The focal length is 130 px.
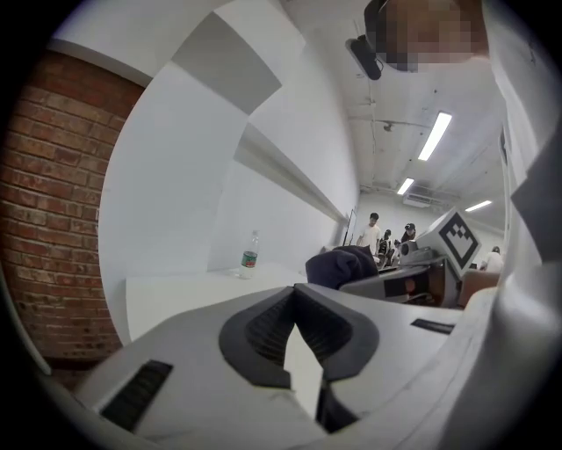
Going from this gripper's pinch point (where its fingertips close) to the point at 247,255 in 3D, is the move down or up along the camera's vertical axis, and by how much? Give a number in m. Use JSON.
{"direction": "down", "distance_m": 0.098}

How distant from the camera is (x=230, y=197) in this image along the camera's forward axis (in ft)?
2.61

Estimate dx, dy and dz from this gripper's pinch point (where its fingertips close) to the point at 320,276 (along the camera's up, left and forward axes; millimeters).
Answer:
(-6, -29, 27)

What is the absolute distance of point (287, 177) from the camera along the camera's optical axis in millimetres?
1235

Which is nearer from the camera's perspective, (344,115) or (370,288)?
(370,288)

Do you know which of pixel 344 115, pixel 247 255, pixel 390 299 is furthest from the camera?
pixel 344 115

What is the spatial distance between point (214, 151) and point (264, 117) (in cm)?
44.3

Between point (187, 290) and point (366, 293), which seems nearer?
point (366, 293)

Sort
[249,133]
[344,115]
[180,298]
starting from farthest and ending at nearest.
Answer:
1. [344,115]
2. [249,133]
3. [180,298]

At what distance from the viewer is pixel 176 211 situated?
0.40 meters

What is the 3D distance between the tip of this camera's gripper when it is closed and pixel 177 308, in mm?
419

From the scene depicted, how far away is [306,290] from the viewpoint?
0.323 ft

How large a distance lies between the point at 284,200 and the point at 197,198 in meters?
0.88

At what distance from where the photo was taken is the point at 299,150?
104.7cm

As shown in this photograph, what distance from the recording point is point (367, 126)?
2074mm

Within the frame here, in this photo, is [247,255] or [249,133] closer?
[247,255]

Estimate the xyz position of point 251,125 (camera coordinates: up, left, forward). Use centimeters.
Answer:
(54.8, 20.1, 63.2)

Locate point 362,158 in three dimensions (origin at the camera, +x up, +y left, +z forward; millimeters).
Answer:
(1737, -2045, 3111)

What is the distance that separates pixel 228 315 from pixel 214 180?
22.46 inches

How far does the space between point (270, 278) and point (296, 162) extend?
89.2cm

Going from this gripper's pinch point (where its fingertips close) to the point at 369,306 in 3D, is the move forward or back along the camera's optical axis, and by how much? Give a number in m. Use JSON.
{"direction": "back", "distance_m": 0.045}

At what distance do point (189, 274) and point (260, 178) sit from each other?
784 millimetres

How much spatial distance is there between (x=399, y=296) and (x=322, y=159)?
1.62 metres

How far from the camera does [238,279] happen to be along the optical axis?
1.880ft

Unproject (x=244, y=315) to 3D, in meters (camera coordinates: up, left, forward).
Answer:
(-0.054, 0.025, 0.066)

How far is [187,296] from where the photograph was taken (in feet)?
1.12

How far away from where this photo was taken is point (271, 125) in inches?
29.40
